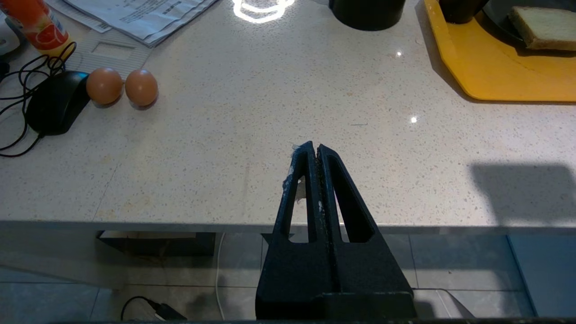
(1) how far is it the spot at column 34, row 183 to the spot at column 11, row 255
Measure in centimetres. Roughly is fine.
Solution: Approximately 45 centimetres.
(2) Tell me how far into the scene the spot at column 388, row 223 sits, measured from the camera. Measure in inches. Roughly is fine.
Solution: Approximately 14 inches.
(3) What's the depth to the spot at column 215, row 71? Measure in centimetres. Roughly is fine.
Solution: Approximately 48 centimetres.
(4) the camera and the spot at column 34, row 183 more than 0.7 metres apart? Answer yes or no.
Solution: No.
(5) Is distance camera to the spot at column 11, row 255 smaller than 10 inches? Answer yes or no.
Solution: No.
